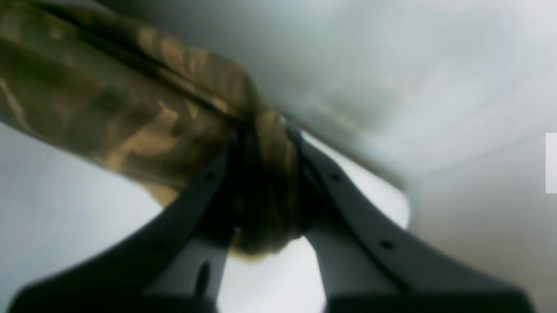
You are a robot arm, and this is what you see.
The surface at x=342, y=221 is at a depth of 7 cm.
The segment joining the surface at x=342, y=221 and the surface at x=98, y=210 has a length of 50 cm.
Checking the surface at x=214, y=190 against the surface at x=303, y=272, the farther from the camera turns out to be the surface at x=303, y=272.
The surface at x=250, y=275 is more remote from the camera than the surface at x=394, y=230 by 41 cm.
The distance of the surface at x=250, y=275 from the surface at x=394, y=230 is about 46 cm.
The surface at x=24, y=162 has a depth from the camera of 44 cm.
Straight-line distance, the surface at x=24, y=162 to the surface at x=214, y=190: 55 cm.
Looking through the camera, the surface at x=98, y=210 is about 44 cm away.
